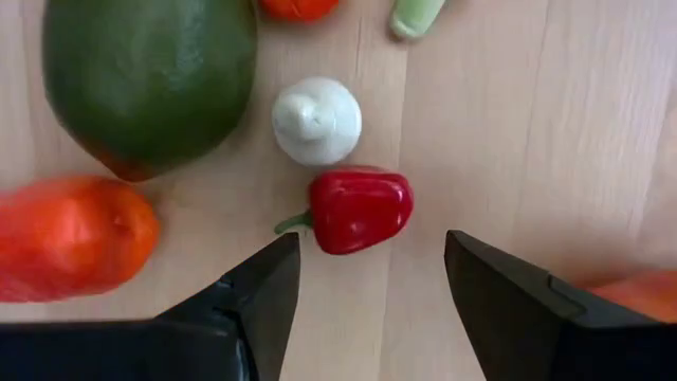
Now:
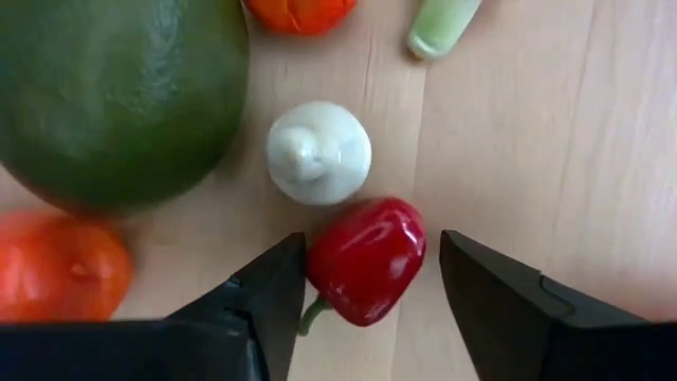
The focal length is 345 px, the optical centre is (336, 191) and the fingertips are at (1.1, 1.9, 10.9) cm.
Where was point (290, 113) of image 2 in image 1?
[293, 86]
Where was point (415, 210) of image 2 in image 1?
[402, 175]
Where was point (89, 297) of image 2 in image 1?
[126, 246]
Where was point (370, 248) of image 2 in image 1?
[361, 204]
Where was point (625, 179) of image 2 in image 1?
[580, 143]
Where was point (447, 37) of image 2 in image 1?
[424, 19]
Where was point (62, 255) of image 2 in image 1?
[106, 209]
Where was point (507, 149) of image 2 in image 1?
[478, 120]
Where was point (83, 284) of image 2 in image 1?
[121, 234]
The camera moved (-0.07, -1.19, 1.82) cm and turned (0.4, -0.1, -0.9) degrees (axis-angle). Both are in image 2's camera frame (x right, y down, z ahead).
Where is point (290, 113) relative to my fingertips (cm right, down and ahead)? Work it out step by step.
Match in image 1: (293, 86)
Lens distortion: small
Corrected for the turn = (293, 86) rotated by (-0.4, 0.1, 0.9) degrees = (295, 88)
Parallax in y = 88 − 113 = -25 px
Pixels from centre = 88 − 191 = -103 px
Depth = (focal length × move down − pixels from centre × move ahead) ÷ parallax = (345 × (-1.19) − (-103) × 1.82) ÷ (-25) = (-410.55 − (-187.46)) ÷ (-25) = -223.09 ÷ (-25) = 8.9 cm
Right of the camera = (x − centre x) × depth ÷ focal length = (290 − 336) × 8.9 ÷ 345 = -1.2 cm
Down from the camera = (y − centre y) × depth ÷ focal length = (113 − 191) × 8.9 ÷ 345 = -2.0 cm
From the fingertips = (right, down, depth) − fingertips = (-1.2, -2.0, 8.9) − (1.1, 1.9, 10.9) = (-2.3, -3.9, -2.0) cm
Between the fingers? no
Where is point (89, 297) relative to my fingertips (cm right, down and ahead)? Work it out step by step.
Match in image 1: (126, 246)
Lens distortion: small
Corrected for the turn = (126, 246) rotated by (-0.4, 0.1, 0.9) degrees = (126, 245)
Parallax in y = 245 − 297 = -52 px
Pixels from centre = 245 − 191 = 54 px
Depth = (focal length × move down − pixels from centre × move ahead) ÷ parallax = (345 × (-1.19) − 54 × 1.82) ÷ (-52) = (-410.55 − 98.28) ÷ (-52) = -508.83 ÷ (-52) = 9.8 cm
Right of the camera = (x − centre x) × depth ÷ focal length = (89 − 336) × 9.8 ÷ 345 = -7.0 cm
Down from the camera = (y − centre y) × depth ÷ focal length = (297 − 191) × 9.8 ÷ 345 = 3.0 cm
From the fingertips = (right, down, depth) − fingertips = (-7.0, 3.0, 9.8) − (1.1, 1.9, 10.9) = (-8.1, 1.1, -1.1) cm
Between the fingers? no
